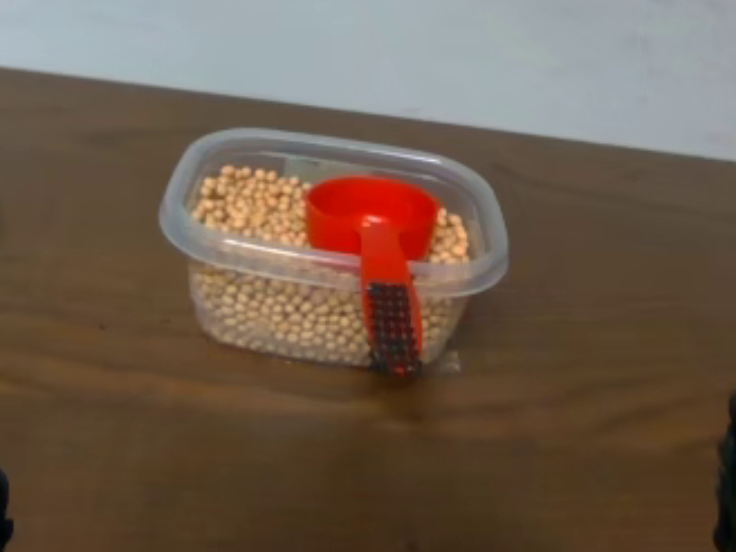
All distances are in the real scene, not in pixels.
The segment joining point (x=514, y=508) and point (x=710, y=234) has a length of 32 cm.
Of the pair point (x=710, y=234) and point (x=514, y=508), the one farther out is point (x=710, y=234).
From the camera's viewpoint, the closer of point (x=398, y=447) and point (x=420, y=129) is point (x=398, y=447).
Of the two, point (x=232, y=463) and point (x=660, y=391), the one nearest the camera is point (x=232, y=463).
